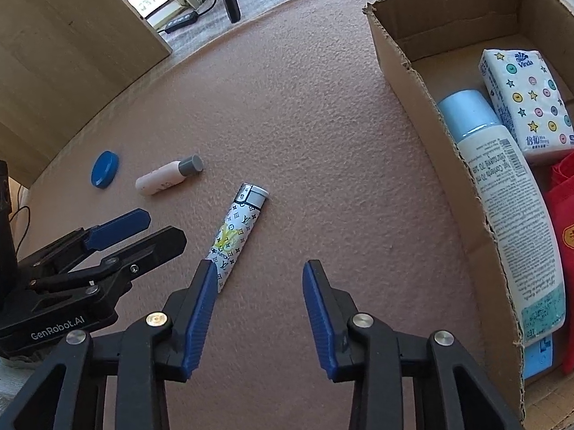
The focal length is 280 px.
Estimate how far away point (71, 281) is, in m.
0.122
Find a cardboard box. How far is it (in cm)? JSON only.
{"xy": [430, 33], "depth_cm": 15.1}
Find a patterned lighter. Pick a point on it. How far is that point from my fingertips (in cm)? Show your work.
Where the fingertips would meet: at (261, 272), depth ≈ 12.9 cm
Patterned lighter: at (243, 213), depth ≈ 19.5 cm
Forward = object depth - fingertip depth = 19.5 - 12.9 = 6.6 cm
Right of the fingertips ≈ -1.2 cm
Down from the fingertips ≈ -2.4 cm
Straight-line distance = √(forward² + right² + down²) = √(6.6² + (-1.2)² + (-2.4)²) = 7.1 cm
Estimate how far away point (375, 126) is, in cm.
18.0
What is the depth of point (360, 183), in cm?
17.3
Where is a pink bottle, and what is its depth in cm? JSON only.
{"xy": [171, 173], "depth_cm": 23.8}
